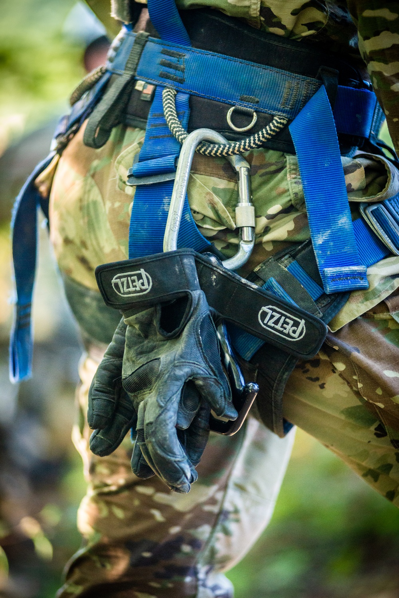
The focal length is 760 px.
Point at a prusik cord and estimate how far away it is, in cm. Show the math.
Position in the image: (218, 146)
Edge pixels: (165, 119), (270, 138)
Apparent span = √((270 - 165)² + (138 - 119)²) = 107 px
Actual span ≈ 8.9 cm
Depth = focal length × actual span / apparent span = 760 × 8.9 / 107 = 63.2 cm
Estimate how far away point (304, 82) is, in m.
0.632
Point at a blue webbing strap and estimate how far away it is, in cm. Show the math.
Position in the image: (24, 274)
Edge pixels: (18, 381), (40, 163)
Apparent span = √((40 - 18)² + (381 - 163)²) = 219 px
Actual span ≈ 23.6 cm
Depth = focal length × actual span / apparent span = 760 × 23.6 / 219 = 81.9 cm
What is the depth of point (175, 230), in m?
0.612
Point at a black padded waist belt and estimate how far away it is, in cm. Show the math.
Position in the image: (255, 52)
Edge pixels: (132, 91), (361, 75)
Apparent span = √((361 - 132)² + (91 - 75)²) = 230 px
Actual span ≈ 19.7 cm
Depth = focal length × actual span / apparent span = 760 × 19.7 / 230 = 65.1 cm
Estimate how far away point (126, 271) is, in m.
0.598
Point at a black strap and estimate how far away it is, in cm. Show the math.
Position in the image: (114, 99)
Edge pixels: (90, 146), (146, 33)
Apparent span = √((146 - 90)² + (146 - 33)²) = 126 px
Actual span ≈ 11.4 cm
Depth = focal length × actual span / apparent span = 760 × 11.4 / 126 = 68.8 cm
